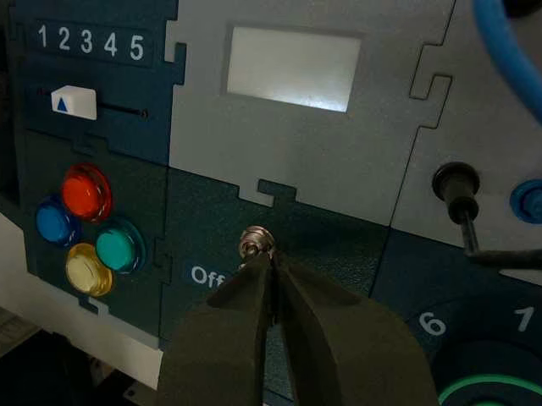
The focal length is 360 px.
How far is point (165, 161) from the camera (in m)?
0.17
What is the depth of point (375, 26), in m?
0.12
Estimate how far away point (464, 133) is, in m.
0.11
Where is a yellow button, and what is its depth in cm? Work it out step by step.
Location: (90, 277)
Endpoints: (71, 249), (103, 294)
Size in the image = √((103 - 71)² + (294 - 249)²) = 55 px
True size ≈ 3.2 cm
Depth = focal length · true size / size in the image = 360 · 3.2 / 55 = 20.9 cm
